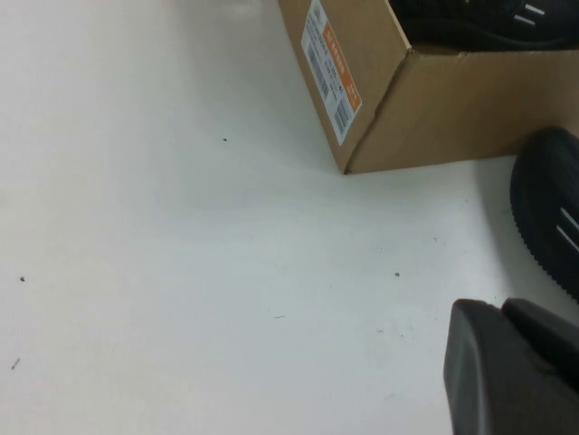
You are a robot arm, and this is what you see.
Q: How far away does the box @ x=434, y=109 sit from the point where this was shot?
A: 14.6 in.
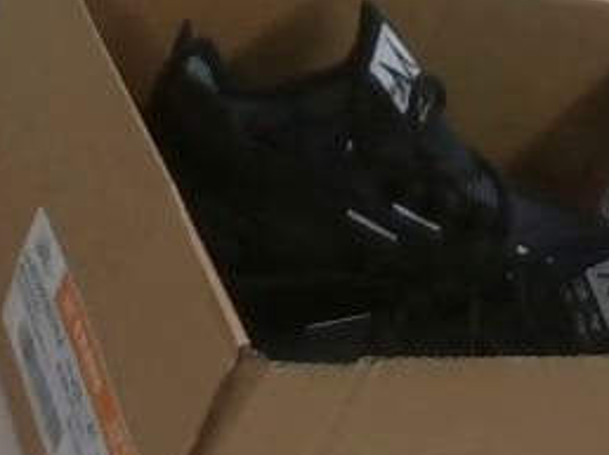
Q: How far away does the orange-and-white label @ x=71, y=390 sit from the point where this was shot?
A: 17.4 in.
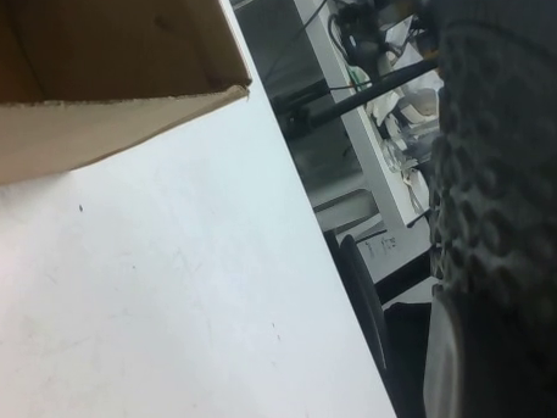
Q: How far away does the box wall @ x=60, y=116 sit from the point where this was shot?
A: 9.8 in.
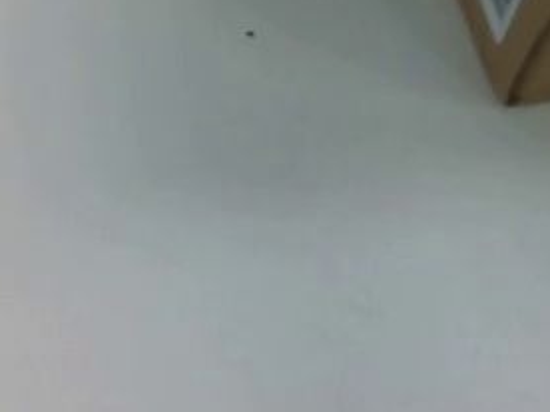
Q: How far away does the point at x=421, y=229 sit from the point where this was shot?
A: 15.7 in.
